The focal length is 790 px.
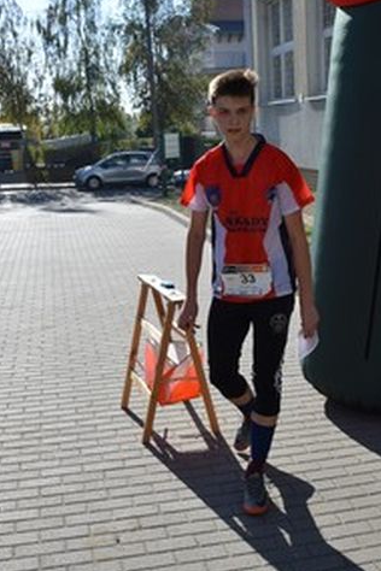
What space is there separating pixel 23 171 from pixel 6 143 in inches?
121

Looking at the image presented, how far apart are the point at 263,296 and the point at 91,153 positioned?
32629 mm

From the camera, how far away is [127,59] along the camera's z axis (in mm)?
33457

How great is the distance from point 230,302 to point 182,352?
122cm

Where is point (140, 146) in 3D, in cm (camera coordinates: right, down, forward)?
(-232, -650, 3711)

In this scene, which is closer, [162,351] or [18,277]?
[162,351]

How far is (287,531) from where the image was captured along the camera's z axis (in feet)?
11.5

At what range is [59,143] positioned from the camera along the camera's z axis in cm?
3707

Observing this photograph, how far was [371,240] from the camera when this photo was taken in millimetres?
4423

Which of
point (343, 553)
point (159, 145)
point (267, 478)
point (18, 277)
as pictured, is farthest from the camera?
point (159, 145)

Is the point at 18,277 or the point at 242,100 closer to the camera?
the point at 242,100

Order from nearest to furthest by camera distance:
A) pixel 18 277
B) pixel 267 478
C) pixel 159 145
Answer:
pixel 267 478 → pixel 18 277 → pixel 159 145

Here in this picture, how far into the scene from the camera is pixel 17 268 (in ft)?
37.0

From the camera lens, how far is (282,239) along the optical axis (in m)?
3.58

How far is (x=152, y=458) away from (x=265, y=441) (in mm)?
887

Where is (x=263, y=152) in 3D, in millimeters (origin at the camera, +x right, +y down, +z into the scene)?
(325, -593, 3510)

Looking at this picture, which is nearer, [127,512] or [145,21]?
[127,512]

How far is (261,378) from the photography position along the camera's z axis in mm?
3645

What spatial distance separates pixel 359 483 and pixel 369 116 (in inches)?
77.8

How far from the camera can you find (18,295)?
9.21 meters

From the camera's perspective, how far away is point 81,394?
5.57 metres

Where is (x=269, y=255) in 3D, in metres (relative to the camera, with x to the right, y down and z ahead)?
(0.36, -0.13, 3.57)

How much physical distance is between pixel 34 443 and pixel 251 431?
4.80 feet
